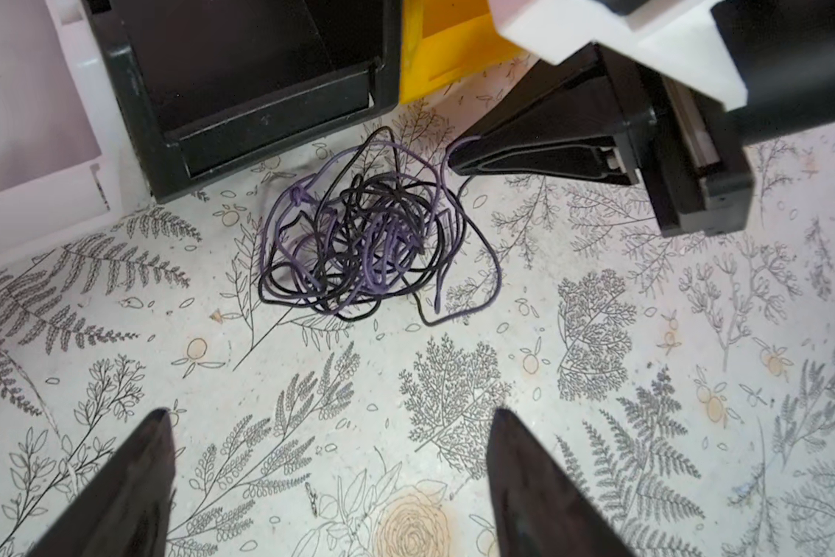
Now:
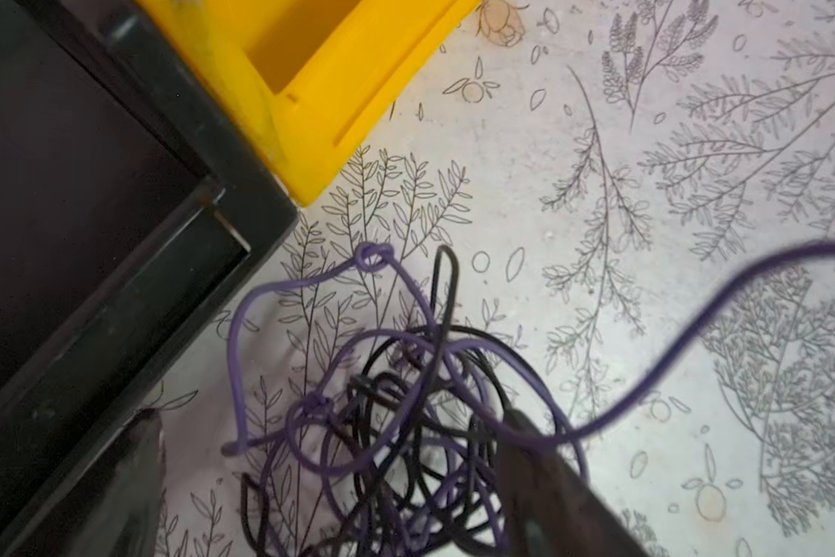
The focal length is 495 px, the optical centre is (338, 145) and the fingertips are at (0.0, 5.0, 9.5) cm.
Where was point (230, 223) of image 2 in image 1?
[376, 86]
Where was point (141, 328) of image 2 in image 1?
[314, 107]
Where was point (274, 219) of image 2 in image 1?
[389, 97]
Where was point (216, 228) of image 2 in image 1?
[367, 85]
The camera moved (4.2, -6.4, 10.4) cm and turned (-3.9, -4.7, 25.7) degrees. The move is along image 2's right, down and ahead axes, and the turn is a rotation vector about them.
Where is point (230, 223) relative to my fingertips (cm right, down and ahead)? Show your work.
Same point in image 1: (376, 86)
Lens distortion: small
Corrected for the turn = (376, 86) rotated by (3.9, 4.7, -25.7) degrees = (379, 32)
Parallax in y = 32 − 223 = -191 px
Pixels from centre = 32 − 145 = -113 px
Depth = (focal length × move down − pixels from centre × move ahead) ÷ parallax = (495 × (-6.4) − (-113) × 10.4) ÷ (-191) = (-3168 − (-1175.2)) ÷ (-191) = -1992.8 ÷ (-191) = 10.4 cm
Right of the camera = (x − centre x) × depth ÷ focal length = (230 − 338) × 10.4 ÷ 495 = -2.3 cm
Down from the camera = (y − centre y) × depth ÷ focal length = (223 − 145) × 10.4 ÷ 495 = 1.6 cm
Offset = (right, down, depth) − fingertips = (-2.3, 1.6, 10.4) − (0.0, 5.0, 9.5) = (-2.3, -3.4, 0.9) cm
Is that point where the fingertips would close? no
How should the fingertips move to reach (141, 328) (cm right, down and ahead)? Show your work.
Same point in image 1: (314, 107)
Lens distortion: small
Corrected for the turn = (314, 107) rotated by (3.9, 4.7, -25.7) degrees = (332, 79)
Parallax in y = 79 − 328 = -249 px
Pixels from centre = 79 − 145 = -66 px
Depth = (focal length × move down − pixels from centre × move ahead) ÷ parallax = (495 × (-6.4) − (-66) × 10.4) ÷ (-249) = (-3168 − (-686.4)) ÷ (-249) = -2481.6 ÷ (-249) = 10.0 cm
Right of the camera ≈ -4.0 cm
Down from the camera ≈ 3.4 cm
Offset = (right, down, depth) − fingertips = (-4.0, 3.4, 10.0) − (0.0, 5.0, 9.5) = (-4.0, -1.6, 0.5) cm
Is that point where the fingertips would close? maybe
